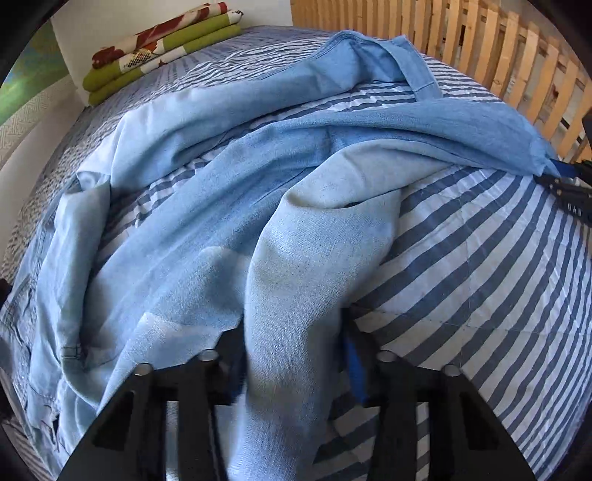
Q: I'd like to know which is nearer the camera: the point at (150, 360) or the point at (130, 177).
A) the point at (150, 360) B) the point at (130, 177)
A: A
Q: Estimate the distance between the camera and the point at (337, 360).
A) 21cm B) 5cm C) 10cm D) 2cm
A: C
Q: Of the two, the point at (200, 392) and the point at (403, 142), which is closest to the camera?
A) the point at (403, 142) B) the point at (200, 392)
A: B
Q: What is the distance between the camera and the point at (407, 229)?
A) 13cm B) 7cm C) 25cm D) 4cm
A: A
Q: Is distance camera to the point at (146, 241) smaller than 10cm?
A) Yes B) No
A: B
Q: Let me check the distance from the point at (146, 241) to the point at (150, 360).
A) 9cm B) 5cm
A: A
